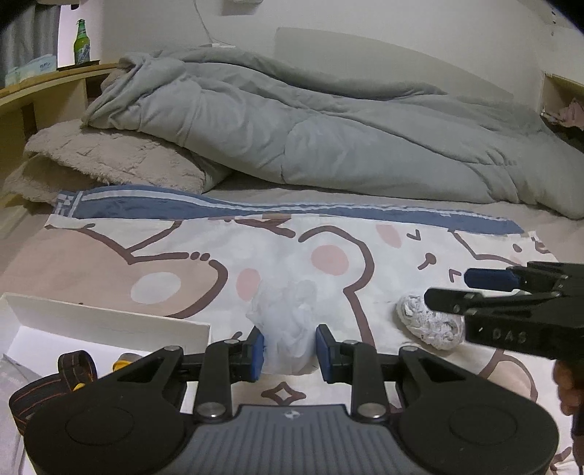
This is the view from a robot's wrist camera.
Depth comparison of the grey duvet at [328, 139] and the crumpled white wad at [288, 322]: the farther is the grey duvet.
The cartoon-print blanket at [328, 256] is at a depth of 34.1 cm.
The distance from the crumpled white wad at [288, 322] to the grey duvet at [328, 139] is 47.7 cm.
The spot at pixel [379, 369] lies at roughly 8.2 cm from the camera.
